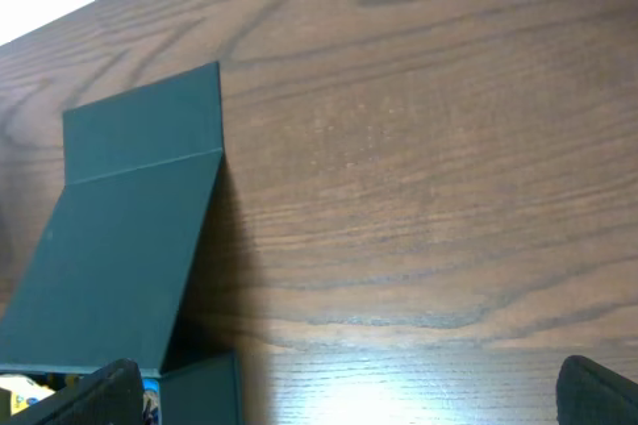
the lid @ (x=91, y=313) left or right of hand: Left.
the lid @ (x=91, y=313) distance along gripper axis: 19.8 centimetres.
